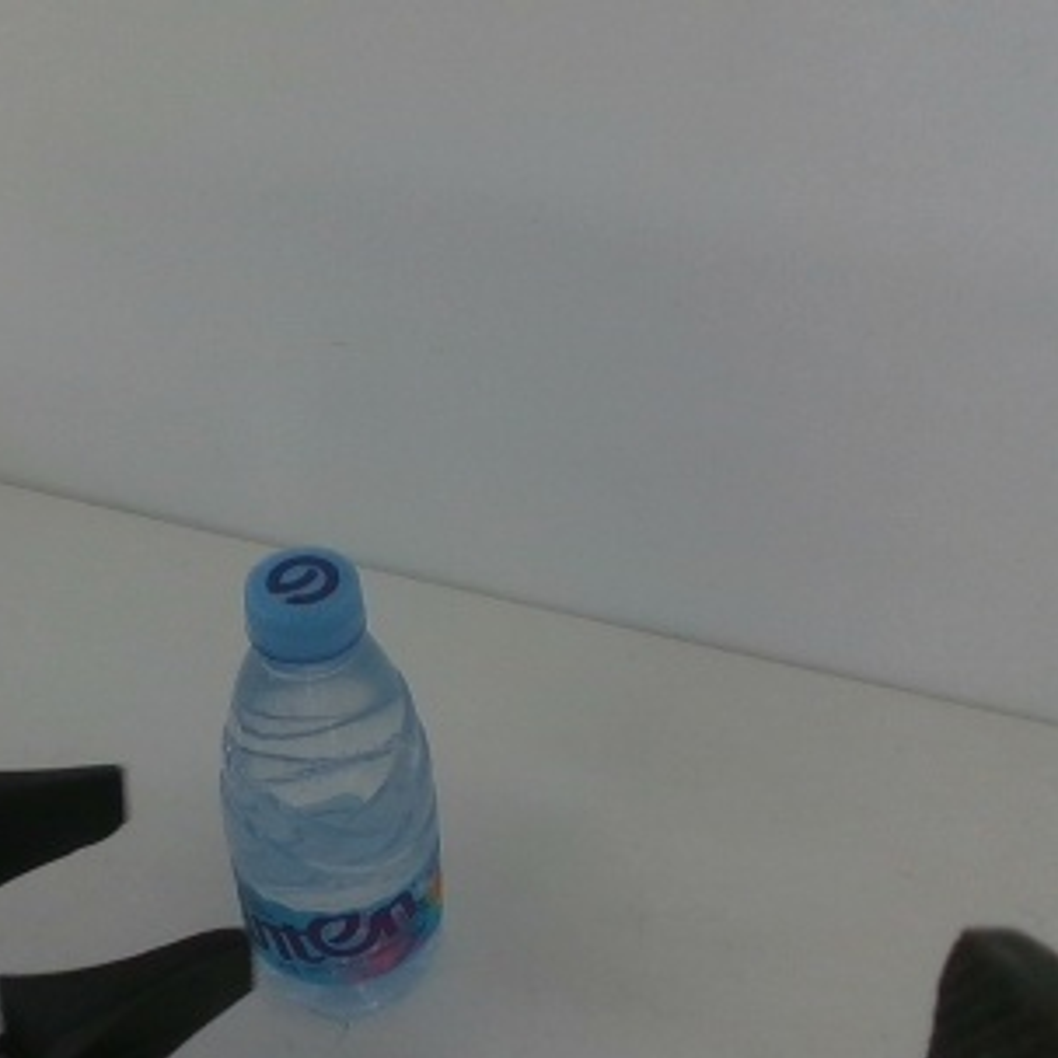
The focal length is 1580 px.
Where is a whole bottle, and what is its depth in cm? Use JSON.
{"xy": [333, 801], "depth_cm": 44.2}
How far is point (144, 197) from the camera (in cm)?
60.6
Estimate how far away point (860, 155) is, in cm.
48.4
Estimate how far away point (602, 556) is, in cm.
64.1
